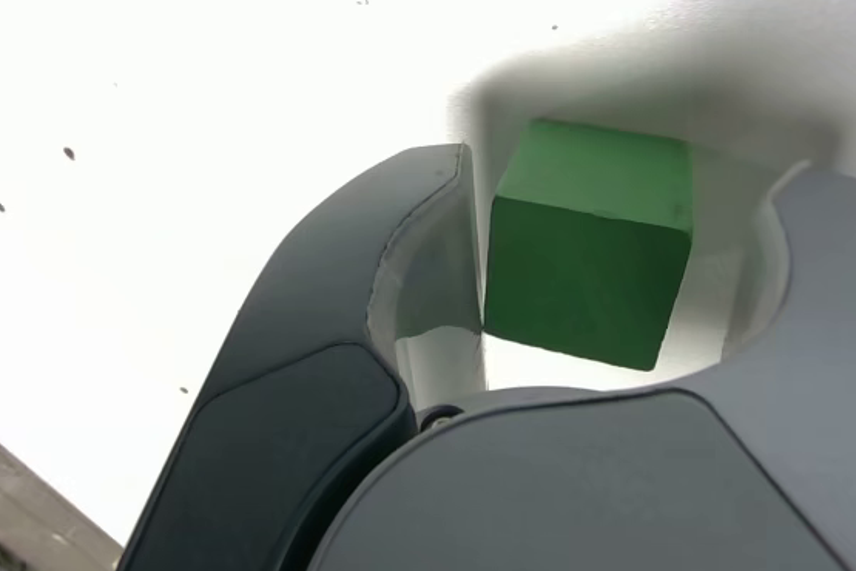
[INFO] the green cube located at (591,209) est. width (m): 0.039
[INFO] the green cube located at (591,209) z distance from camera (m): 0.119
